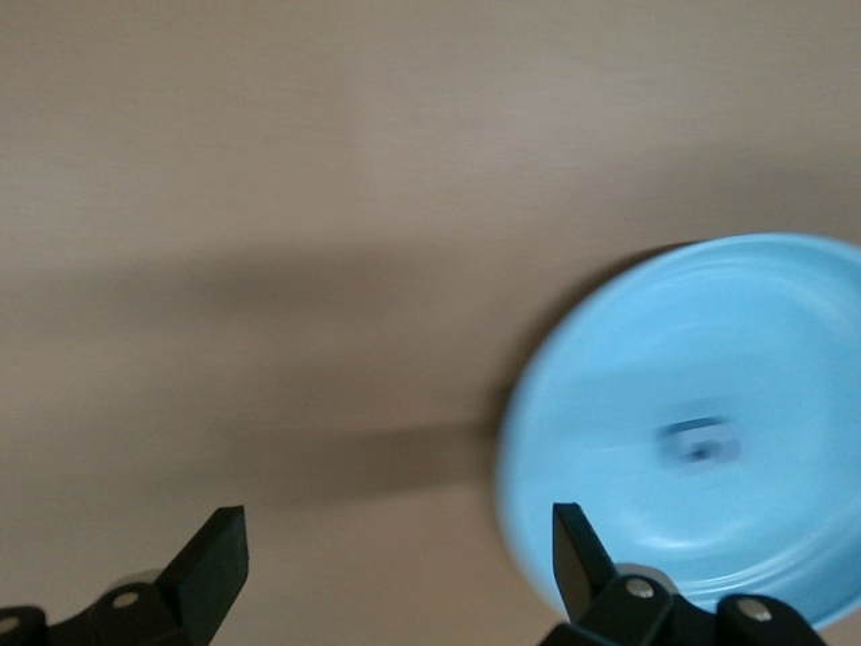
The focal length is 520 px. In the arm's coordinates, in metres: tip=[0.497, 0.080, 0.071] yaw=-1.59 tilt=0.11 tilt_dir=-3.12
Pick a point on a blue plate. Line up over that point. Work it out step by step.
Blue plate: at (754, 351)
Spot straight below the gripper: (407, 417)
Offset right in the picture: about 0.158 m
Offset up in the picture: about 0.029 m
Picture right, in the arm's axes = (cos(yaw), sin(yaw)) = (cos(-1.59), sin(-1.59)) = (-0.019, -1.000)
Picture up, in the arm's axes = (-sin(yaw), cos(yaw)) = (1.000, -0.019)
Move = offset right * picture right + offset up * picture up = 0.158 * (-0.019, -1.000) + 0.029 * (1.000, -0.019) = (0.026, -0.159) m
Goal = tip + move = (0.497, 0.080) + (0.026, -0.159) = (0.523, -0.079) m
Length of the move = sqrt(0.026^2 + (-0.159)^2) = 0.161 m
Lined up before moving (within 0.02 m)? 0.161 >= 0.02, so no
